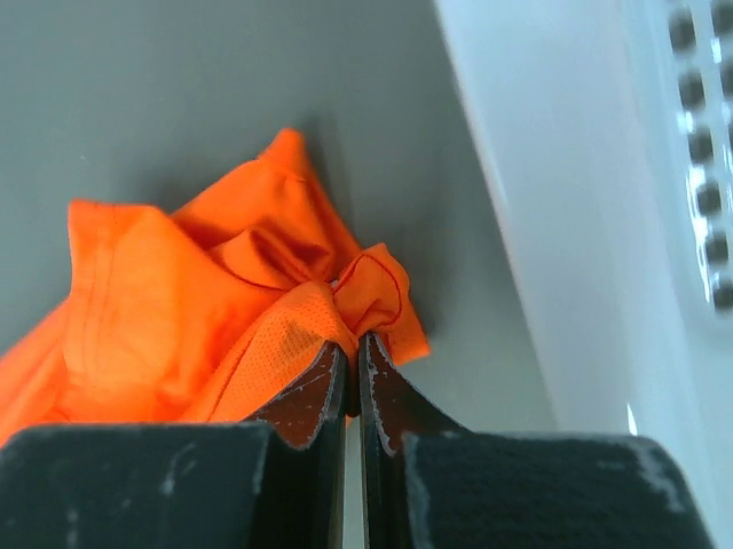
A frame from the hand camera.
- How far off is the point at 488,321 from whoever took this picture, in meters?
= 0.168
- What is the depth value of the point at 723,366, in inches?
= 5.9
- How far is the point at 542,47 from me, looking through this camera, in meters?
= 0.135
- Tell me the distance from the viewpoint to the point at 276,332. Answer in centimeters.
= 14.2
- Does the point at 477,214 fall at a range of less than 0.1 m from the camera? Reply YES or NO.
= NO
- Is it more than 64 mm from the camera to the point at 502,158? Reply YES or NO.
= YES
